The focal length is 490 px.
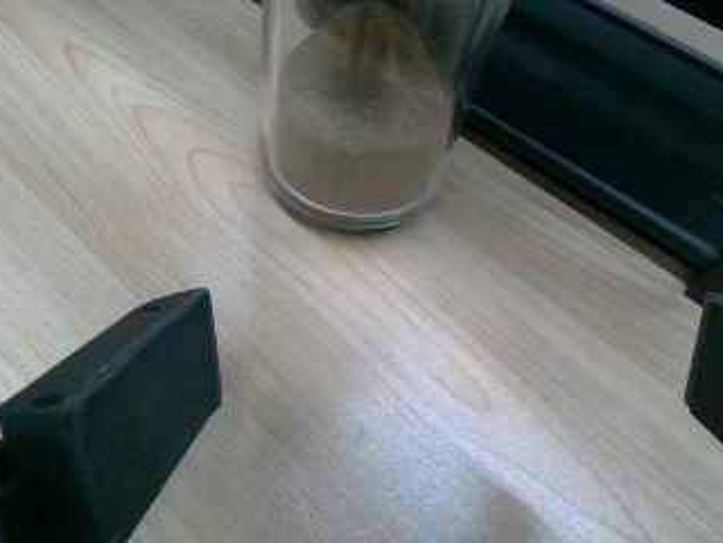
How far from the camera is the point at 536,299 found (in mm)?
153

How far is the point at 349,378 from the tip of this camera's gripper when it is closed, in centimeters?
3.2

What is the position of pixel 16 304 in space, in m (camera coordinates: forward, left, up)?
(0.122, 0.080, -0.008)

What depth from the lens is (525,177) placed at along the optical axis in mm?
195

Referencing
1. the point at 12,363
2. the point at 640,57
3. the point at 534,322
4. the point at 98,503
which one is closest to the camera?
the point at 98,503

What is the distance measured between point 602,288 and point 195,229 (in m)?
0.133

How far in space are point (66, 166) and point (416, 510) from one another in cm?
13.9

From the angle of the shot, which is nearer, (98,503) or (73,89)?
(98,503)

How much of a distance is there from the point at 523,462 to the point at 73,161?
0.155 meters

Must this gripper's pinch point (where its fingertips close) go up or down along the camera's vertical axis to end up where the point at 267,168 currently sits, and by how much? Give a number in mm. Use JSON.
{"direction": "up", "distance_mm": 41}

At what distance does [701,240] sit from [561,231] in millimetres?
49

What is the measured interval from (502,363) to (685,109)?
204mm

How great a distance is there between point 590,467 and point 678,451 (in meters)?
0.030

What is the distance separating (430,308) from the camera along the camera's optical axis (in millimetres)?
144

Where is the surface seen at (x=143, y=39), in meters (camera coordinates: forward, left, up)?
(0.209, 0.088, 0.095)

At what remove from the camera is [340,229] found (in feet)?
0.518

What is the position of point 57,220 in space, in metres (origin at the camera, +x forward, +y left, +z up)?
(0.141, 0.082, 0.014)

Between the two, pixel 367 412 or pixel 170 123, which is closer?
pixel 367 412

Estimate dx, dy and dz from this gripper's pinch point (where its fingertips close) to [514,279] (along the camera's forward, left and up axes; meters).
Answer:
(0.047, -0.031, 0.006)

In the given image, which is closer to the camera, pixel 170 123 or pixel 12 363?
pixel 12 363

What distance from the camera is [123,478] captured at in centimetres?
6.3

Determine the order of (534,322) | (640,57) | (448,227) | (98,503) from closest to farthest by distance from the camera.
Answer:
(98,503) → (534,322) → (448,227) → (640,57)

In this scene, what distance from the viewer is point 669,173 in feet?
0.651

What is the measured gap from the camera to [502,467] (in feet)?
0.379

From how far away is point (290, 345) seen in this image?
12.8 centimetres

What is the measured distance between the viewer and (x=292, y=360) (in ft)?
0.410

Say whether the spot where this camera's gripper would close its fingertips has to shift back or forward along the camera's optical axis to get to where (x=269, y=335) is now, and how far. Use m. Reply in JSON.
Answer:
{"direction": "forward", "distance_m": 0.018}
